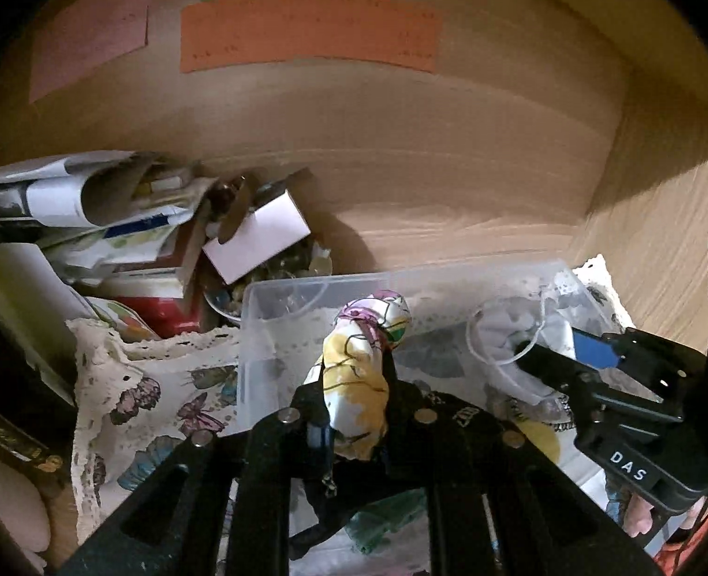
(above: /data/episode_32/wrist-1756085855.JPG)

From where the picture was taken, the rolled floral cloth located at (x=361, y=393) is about 8.7 cm away.
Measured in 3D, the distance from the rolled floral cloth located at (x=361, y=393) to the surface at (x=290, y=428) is 2.5 cm.
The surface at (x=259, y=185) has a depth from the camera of 19.2 cm.
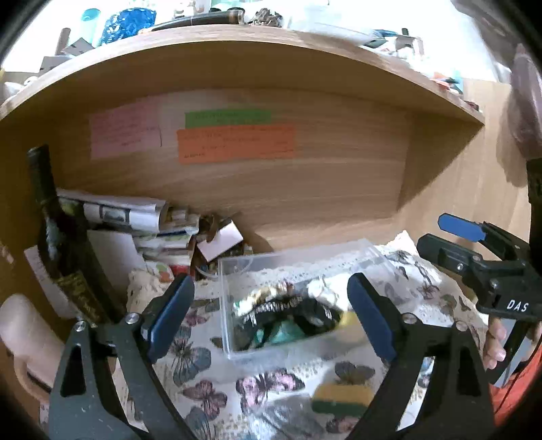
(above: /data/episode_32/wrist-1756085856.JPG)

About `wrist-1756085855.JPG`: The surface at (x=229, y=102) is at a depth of 17.4 cm.
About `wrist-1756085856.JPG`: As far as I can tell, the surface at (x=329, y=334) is 18.6 cm from the camera.
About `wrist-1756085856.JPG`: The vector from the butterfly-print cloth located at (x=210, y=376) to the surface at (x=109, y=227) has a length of 22.9 cm.
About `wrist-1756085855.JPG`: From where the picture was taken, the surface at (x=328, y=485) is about 8.6 cm away.
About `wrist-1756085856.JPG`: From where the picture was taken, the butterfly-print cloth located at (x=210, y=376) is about 19.5 cm away.
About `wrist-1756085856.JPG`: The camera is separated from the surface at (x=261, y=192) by 39.3 cm.
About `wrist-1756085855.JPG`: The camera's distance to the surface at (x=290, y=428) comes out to 7.6 cm.
